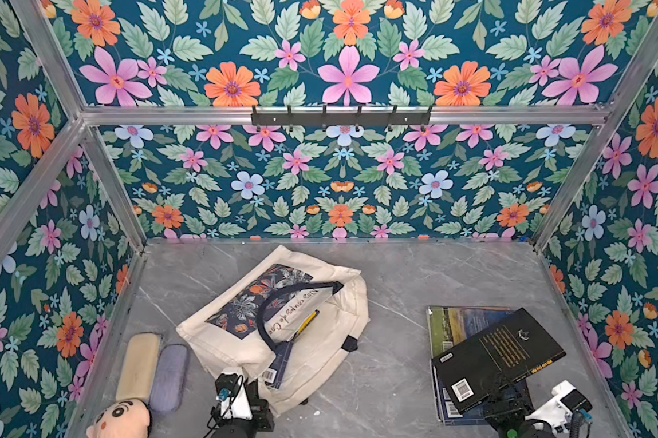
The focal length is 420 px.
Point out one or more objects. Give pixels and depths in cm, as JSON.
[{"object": "beige glasses case", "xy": [136, 376], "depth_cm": 91.3}, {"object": "purple fabric glasses case", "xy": [172, 362], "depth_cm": 94.7}]
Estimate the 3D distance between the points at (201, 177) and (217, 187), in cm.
4.9
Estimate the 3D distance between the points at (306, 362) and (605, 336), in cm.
71.9
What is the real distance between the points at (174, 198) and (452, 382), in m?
0.845
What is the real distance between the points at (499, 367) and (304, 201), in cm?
66.2
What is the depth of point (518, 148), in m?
1.039
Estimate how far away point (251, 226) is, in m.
1.224
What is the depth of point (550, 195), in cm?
114.5
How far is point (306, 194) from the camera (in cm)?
114.3
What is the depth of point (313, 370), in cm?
95.7
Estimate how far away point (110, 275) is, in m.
1.126
